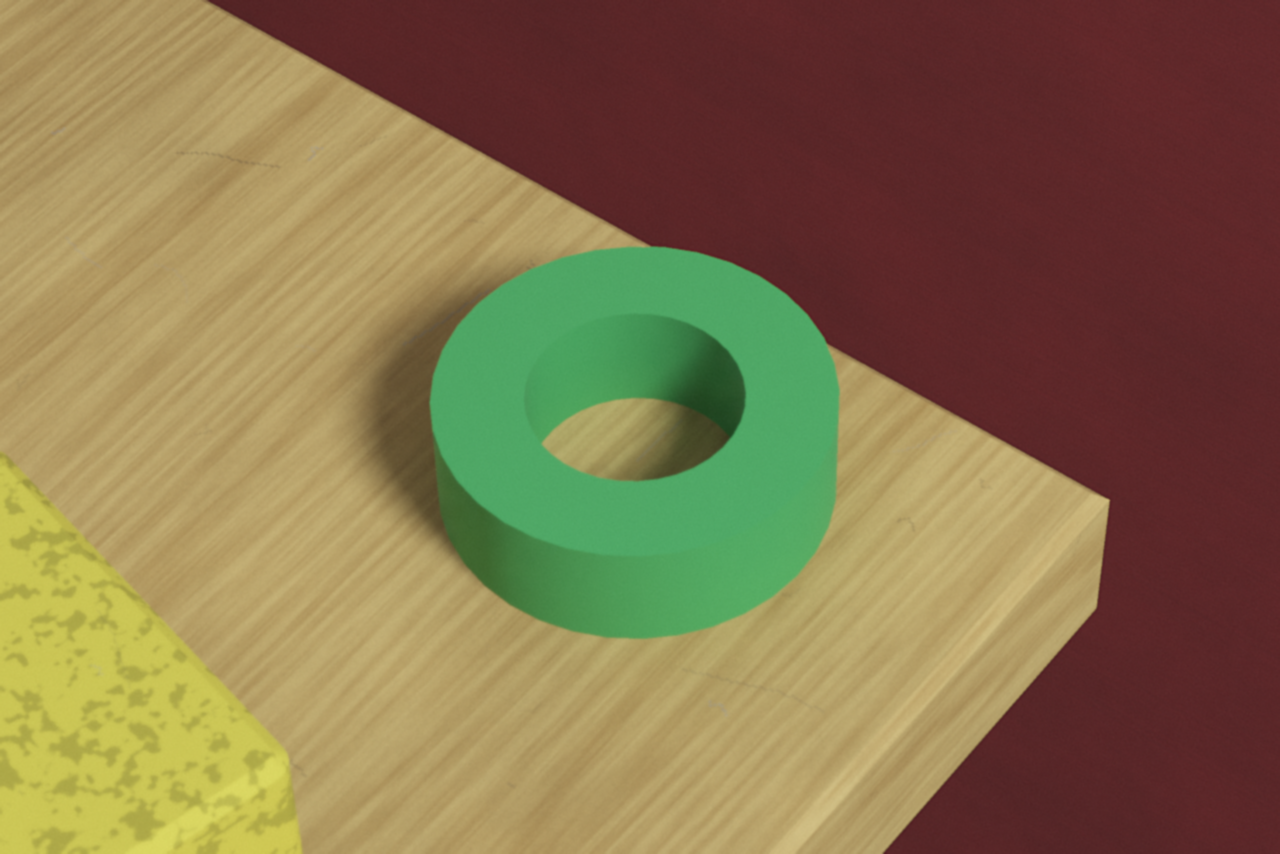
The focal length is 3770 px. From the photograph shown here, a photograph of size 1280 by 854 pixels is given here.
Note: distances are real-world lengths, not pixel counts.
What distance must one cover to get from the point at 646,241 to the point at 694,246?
0.020 metres

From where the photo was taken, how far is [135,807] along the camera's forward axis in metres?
0.473

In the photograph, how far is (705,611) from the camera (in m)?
0.536

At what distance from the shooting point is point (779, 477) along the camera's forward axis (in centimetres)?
53.3

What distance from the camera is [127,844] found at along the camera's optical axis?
0.470 meters

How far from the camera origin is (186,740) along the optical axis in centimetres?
48.0

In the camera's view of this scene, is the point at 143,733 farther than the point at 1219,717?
No

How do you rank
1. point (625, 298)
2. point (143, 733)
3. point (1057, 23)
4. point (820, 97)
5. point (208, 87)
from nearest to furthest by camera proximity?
point (143, 733), point (625, 298), point (208, 87), point (1057, 23), point (820, 97)

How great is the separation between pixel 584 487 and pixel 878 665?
0.160ft

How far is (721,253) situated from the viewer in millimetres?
1097

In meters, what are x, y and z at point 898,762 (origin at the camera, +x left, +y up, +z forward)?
(-0.037, -0.048, 0.534)

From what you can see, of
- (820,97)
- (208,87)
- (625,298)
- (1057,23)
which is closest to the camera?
(625,298)

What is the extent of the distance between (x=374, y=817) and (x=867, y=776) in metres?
0.069

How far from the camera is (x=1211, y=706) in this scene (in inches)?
42.67

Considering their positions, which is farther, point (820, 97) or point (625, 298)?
point (820, 97)

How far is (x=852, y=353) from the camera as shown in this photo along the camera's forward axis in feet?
3.565

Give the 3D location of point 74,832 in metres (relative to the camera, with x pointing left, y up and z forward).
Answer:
(0.071, -0.051, 0.471)

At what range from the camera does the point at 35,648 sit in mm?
490

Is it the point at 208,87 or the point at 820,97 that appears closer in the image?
the point at 208,87

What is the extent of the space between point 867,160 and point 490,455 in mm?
501

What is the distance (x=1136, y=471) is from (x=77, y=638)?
0.584 m

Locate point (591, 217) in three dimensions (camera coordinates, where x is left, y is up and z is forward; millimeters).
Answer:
(8, 33, 593)

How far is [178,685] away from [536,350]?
8.9 cm
